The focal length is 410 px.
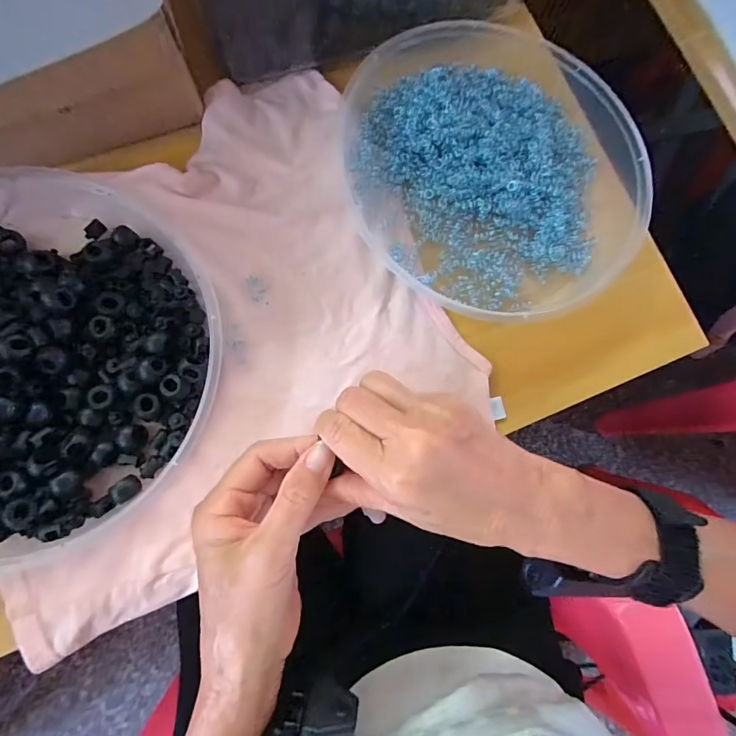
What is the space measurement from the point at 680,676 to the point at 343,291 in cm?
38.8

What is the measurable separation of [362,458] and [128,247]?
21.8 cm

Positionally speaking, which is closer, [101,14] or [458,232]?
[101,14]

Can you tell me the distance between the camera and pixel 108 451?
25.4 centimetres

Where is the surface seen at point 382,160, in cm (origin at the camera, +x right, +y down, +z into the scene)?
(1.1, -15.6, 31.0)

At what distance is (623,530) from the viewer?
21.1 cm

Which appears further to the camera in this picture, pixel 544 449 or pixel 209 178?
pixel 544 449

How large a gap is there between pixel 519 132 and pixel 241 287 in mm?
240

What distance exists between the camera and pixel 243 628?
0.20 m

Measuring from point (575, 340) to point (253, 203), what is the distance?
0.26m

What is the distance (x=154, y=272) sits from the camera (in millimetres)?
281

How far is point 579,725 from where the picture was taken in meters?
0.25

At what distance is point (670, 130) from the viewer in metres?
0.50

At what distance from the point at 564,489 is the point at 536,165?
240 millimetres

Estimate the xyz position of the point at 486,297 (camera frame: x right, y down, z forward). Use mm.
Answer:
(87, -52, 304)

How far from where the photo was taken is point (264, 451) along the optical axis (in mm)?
234

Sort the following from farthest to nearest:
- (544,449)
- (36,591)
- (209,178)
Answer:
(544,449), (209,178), (36,591)

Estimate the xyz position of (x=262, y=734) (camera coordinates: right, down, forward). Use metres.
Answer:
(-0.056, 0.194, 0.218)

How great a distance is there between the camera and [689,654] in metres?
0.32

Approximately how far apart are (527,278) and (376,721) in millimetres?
335

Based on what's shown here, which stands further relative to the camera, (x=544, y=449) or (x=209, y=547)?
(x=544, y=449)

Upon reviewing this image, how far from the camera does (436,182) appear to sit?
1.015 feet

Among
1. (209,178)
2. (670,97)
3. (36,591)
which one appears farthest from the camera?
(670,97)
